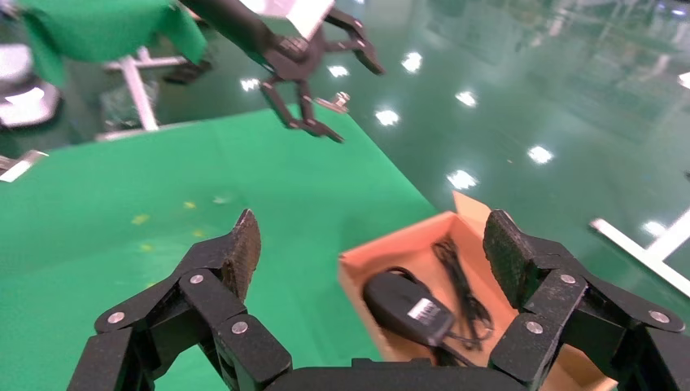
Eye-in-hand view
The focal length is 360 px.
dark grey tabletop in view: no
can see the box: yes
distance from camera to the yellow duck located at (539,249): can't see any yellow duck
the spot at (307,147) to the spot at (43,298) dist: 419 mm
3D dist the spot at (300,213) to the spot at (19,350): 332 mm
